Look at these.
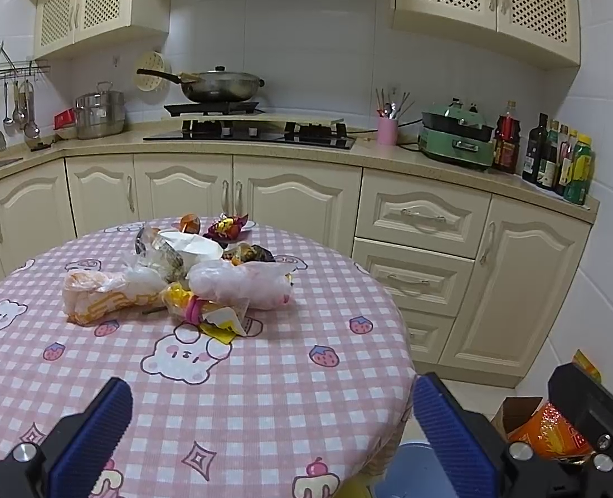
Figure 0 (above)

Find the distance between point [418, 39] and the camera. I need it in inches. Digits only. 48.7
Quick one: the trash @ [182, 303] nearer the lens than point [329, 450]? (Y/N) N
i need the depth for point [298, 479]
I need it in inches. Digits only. 7.6
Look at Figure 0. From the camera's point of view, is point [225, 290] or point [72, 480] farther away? point [225, 290]
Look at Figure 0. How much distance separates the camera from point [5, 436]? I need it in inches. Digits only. 6.5
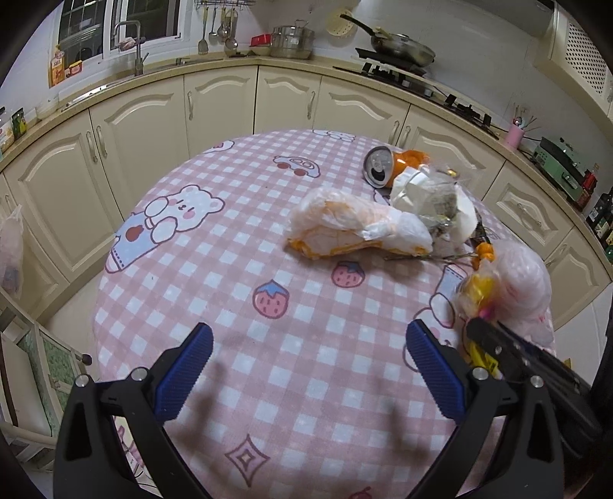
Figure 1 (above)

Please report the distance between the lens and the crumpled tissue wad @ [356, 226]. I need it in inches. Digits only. 6.8
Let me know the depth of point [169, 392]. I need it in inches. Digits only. 2.5
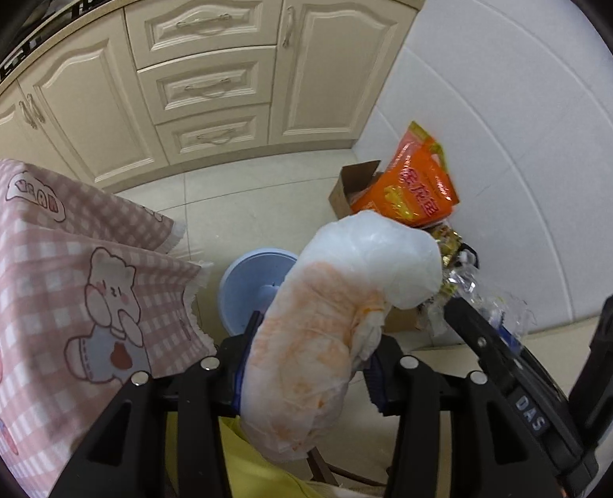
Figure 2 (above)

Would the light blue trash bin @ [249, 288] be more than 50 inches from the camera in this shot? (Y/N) N
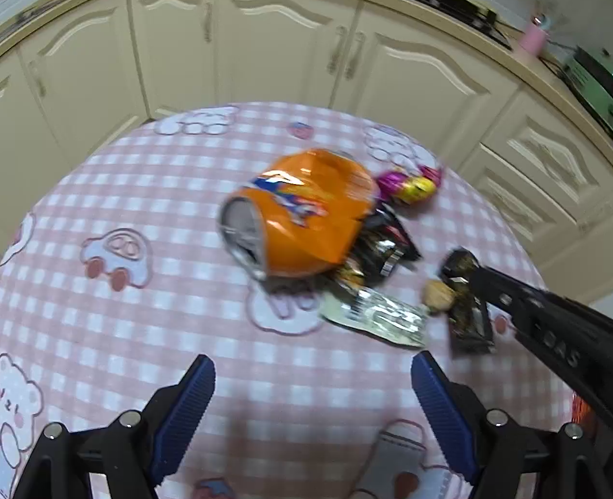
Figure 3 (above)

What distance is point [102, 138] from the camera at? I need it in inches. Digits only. 37.1
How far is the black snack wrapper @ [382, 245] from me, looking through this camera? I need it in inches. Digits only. 8.2
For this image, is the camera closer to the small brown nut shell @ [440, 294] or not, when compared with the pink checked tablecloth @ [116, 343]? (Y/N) N
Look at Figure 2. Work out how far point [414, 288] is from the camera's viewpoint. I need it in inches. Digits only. 3.6
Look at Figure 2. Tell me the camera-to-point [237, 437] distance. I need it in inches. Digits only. 9.5
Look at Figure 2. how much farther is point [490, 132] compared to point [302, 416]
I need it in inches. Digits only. 13.9
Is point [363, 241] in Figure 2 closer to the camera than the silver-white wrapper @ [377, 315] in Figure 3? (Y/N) Y
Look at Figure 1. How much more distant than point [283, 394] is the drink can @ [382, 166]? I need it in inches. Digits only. 5.6
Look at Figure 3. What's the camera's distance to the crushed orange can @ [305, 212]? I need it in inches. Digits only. 7.4
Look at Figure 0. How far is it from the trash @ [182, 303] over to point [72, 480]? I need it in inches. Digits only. 11.2
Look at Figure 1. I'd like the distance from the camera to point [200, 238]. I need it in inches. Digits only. 7.5
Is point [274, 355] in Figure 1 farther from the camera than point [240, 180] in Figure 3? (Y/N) N
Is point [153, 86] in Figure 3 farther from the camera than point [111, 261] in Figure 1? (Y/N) Y
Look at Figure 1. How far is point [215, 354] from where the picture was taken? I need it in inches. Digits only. 5.2
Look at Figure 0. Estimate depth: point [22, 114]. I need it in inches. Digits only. 50.6
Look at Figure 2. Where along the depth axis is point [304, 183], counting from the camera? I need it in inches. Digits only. 38.4
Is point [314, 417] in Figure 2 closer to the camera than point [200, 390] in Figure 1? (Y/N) Y
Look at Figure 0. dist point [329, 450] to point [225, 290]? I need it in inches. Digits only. 6.9
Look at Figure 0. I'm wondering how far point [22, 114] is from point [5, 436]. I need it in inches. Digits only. 76.3
